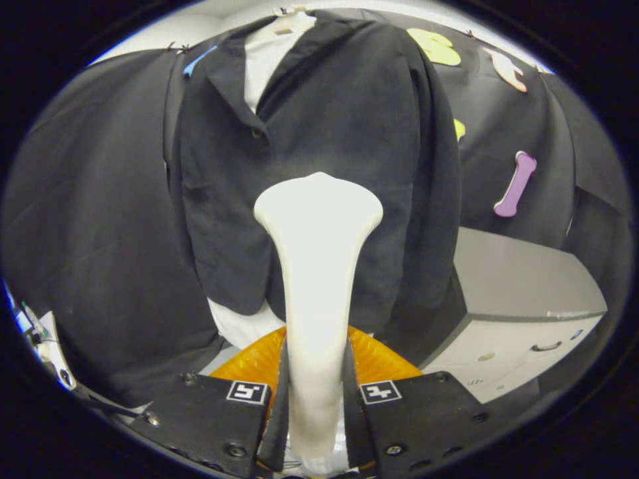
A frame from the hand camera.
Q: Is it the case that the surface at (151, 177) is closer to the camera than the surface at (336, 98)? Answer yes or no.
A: no
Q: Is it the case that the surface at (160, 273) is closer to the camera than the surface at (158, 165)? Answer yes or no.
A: no
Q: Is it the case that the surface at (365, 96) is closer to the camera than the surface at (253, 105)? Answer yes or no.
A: yes
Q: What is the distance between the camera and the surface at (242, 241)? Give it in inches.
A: 11.4 in
